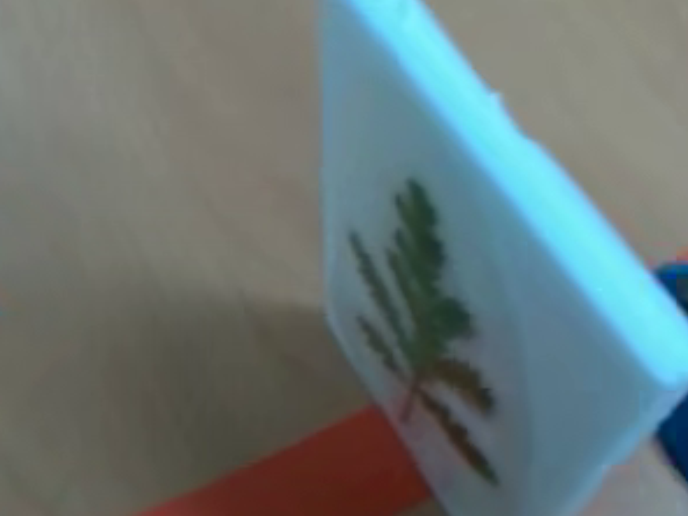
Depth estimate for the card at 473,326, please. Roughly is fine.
about 0.10 meters
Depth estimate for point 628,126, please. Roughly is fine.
about 0.20 meters
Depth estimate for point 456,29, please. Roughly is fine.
about 0.21 meters
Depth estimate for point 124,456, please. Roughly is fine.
about 0.17 meters
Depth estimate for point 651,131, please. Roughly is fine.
about 0.20 meters
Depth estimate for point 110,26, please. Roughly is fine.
about 0.22 meters
